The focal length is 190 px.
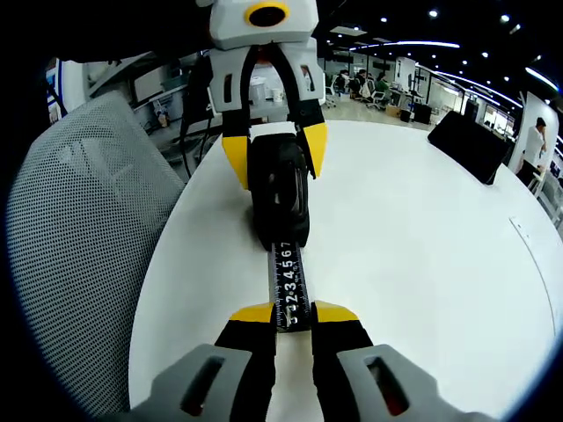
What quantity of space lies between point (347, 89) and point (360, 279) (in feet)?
16.228

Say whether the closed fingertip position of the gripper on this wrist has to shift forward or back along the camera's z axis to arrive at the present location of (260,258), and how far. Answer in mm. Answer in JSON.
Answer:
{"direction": "forward", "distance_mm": 34}

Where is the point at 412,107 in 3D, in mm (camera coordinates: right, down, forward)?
(2882, -2517, 3097)

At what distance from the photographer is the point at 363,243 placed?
0.542 feet

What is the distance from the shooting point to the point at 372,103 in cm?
355.4

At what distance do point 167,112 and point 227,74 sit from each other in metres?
1.302

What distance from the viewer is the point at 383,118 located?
3.028 m

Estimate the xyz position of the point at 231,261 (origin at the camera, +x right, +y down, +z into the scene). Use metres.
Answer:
(-0.050, 0.041, 0.158)

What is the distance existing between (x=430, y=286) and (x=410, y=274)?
25 mm

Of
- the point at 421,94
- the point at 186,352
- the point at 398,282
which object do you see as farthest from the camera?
the point at 421,94

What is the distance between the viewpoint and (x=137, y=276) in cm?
14.9

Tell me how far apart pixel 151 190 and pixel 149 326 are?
6.76 inches

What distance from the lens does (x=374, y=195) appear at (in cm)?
21.8

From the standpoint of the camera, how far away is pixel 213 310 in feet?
0.405

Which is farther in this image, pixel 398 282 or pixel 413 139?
pixel 413 139

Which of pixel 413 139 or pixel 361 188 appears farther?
pixel 413 139

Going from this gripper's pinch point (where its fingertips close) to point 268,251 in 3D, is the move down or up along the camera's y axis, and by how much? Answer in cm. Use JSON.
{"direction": "up", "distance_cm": 3.0}

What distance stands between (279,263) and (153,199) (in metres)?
0.191

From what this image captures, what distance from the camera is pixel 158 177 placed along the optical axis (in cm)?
21.5

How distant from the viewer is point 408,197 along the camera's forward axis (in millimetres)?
213

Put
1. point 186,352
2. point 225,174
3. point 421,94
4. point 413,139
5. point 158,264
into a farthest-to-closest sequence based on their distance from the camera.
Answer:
point 421,94 → point 413,139 → point 225,174 → point 158,264 → point 186,352

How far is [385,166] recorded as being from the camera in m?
0.274

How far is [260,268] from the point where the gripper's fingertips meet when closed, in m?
0.042

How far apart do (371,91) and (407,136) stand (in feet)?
14.594

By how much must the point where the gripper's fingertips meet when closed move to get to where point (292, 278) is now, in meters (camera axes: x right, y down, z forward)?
(-0.001, -0.016, 0.005)

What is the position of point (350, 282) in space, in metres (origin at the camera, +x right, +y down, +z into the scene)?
(0.050, 0.054, 0.138)

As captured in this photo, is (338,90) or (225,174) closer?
(225,174)
